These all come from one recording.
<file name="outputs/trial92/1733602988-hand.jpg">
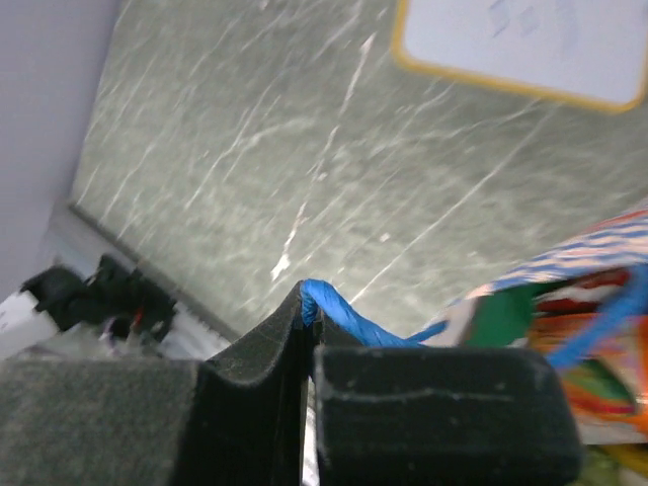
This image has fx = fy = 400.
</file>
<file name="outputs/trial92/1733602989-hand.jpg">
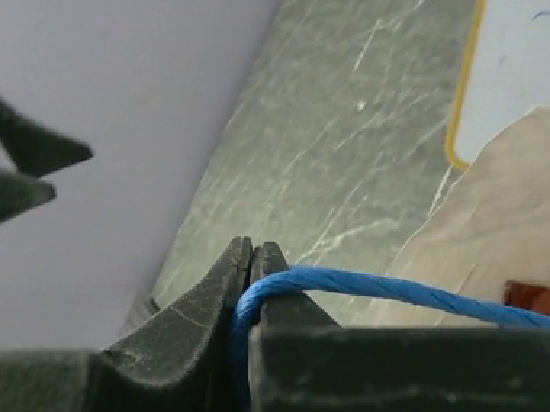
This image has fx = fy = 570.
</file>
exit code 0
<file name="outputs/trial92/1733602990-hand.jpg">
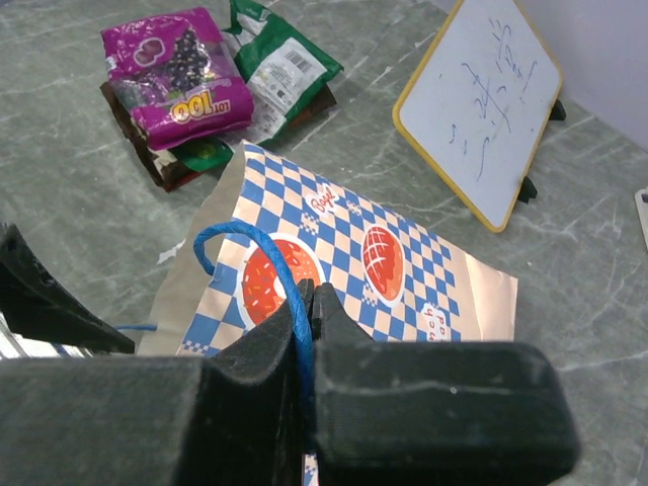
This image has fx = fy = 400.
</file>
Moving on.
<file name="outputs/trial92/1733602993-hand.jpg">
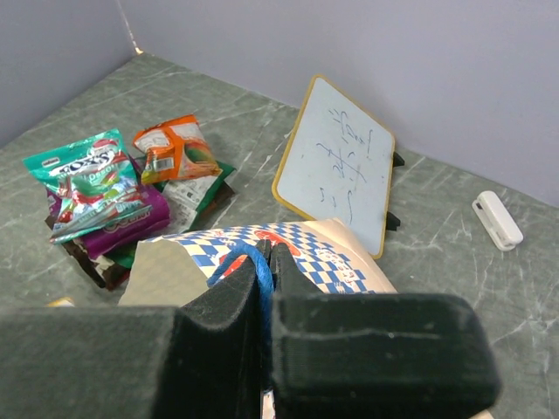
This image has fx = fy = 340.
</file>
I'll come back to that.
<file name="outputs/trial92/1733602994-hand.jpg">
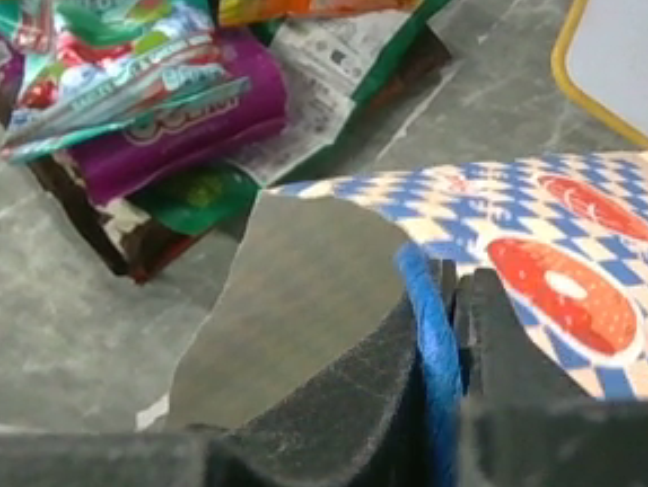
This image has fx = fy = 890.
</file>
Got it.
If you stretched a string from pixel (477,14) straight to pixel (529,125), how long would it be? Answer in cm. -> Roughly 10.4 cm in a straight line.
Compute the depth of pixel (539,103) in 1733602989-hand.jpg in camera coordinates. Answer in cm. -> It's roughly 42.9 cm from the lens.
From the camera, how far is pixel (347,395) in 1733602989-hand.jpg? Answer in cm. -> 3.7 cm or so.
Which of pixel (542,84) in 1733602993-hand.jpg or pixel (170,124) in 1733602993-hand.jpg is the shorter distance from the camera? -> Pixel (542,84) in 1733602993-hand.jpg is in front.
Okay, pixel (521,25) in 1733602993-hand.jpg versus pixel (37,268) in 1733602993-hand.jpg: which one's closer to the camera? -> Pixel (521,25) in 1733602993-hand.jpg, it seems.
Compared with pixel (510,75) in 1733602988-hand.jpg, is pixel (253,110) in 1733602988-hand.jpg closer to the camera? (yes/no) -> No.
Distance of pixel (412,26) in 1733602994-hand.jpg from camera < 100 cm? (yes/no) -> Yes.
